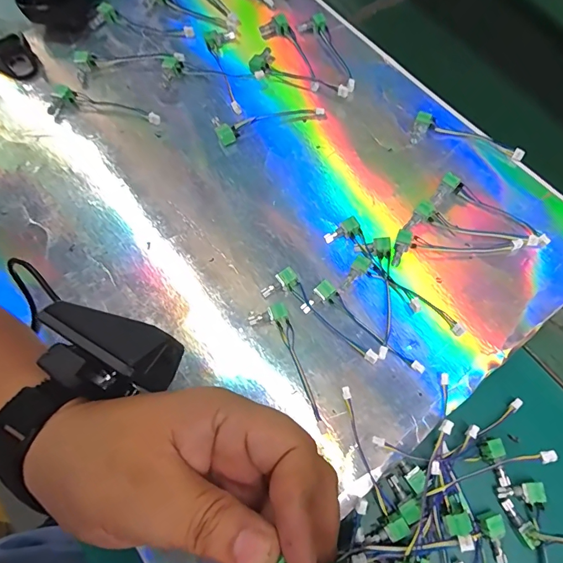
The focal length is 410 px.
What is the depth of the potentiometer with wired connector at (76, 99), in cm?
34.8
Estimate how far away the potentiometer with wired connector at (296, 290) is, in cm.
28.2
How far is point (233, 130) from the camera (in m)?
0.344
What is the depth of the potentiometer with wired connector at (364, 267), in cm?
29.9
